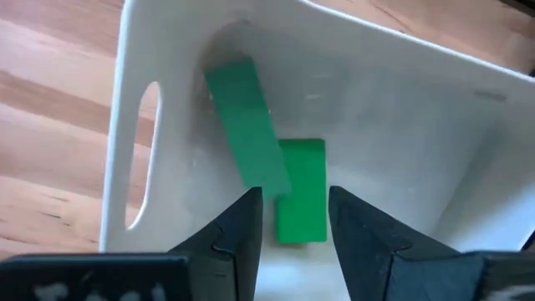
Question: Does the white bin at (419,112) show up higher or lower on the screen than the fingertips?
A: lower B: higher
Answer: B

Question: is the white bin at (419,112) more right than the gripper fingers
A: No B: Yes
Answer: B

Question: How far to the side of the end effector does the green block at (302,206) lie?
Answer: right by 0.7 cm

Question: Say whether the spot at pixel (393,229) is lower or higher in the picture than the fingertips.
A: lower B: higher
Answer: A

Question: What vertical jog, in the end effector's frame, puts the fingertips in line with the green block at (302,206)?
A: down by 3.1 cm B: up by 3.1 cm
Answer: A

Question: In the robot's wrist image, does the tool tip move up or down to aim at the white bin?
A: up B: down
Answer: A

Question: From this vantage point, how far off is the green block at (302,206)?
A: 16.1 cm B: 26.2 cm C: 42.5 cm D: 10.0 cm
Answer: A

